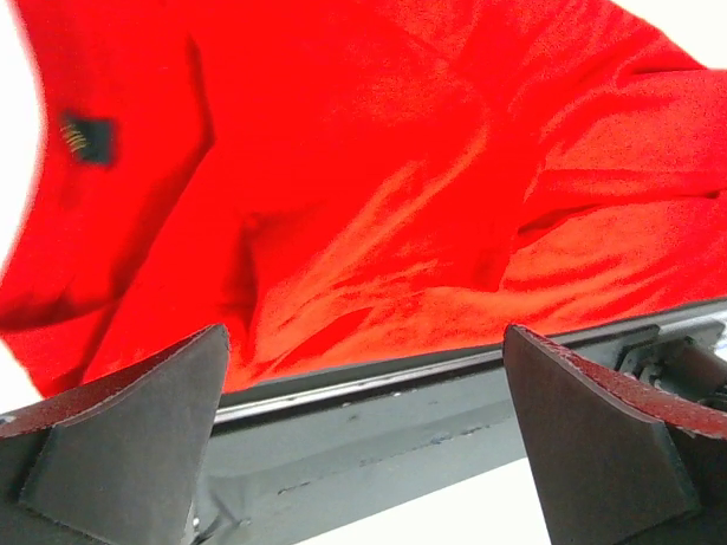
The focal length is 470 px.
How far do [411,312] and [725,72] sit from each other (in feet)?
0.922

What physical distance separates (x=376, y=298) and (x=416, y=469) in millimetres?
190

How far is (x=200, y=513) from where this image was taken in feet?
0.949

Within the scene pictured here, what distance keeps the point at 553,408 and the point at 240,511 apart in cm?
26.8

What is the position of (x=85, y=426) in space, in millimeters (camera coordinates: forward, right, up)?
(75, -46, -25)

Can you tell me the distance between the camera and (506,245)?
289mm

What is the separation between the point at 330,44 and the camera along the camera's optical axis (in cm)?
19.6

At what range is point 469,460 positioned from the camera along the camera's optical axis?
0.415m

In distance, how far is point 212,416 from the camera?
13.4 centimetres

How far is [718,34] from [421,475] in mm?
389

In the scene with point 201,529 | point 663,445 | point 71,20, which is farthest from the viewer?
point 201,529

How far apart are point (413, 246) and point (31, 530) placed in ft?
0.721

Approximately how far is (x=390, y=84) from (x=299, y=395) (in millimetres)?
189

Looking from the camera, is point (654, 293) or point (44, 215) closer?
point (44, 215)

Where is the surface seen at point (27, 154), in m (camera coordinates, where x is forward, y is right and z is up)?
(0.167, -0.121, 0.043)

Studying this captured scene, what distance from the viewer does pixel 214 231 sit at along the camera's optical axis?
8.19 inches

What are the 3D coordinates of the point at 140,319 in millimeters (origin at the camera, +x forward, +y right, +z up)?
(207, -101, -21)

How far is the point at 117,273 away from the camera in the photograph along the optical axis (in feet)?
0.654

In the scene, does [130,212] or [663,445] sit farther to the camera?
[130,212]

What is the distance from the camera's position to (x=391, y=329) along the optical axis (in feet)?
0.943

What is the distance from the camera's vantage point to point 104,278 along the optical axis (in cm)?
19.8

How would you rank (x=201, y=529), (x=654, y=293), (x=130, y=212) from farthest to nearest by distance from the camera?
(x=654, y=293) → (x=201, y=529) → (x=130, y=212)
